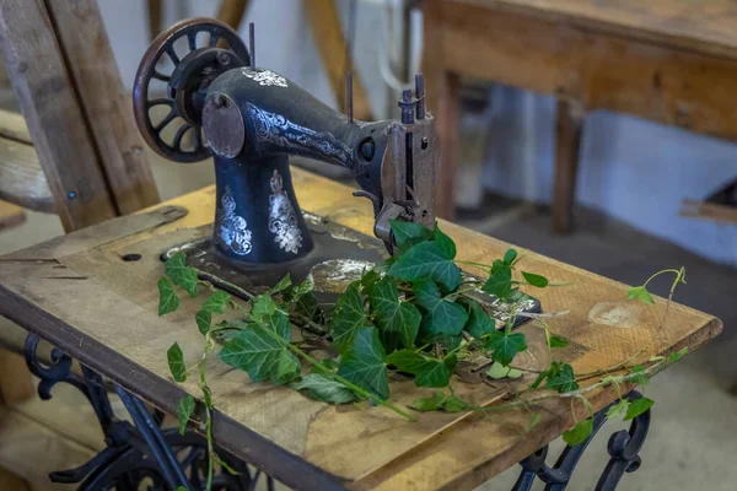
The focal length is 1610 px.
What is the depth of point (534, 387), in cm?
131.2
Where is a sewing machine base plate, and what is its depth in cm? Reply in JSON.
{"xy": [322, 268], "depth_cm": 151.8}
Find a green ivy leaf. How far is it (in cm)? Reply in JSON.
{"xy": [261, 355], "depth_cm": 132.5}
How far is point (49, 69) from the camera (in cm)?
168.5
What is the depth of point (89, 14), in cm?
171.5
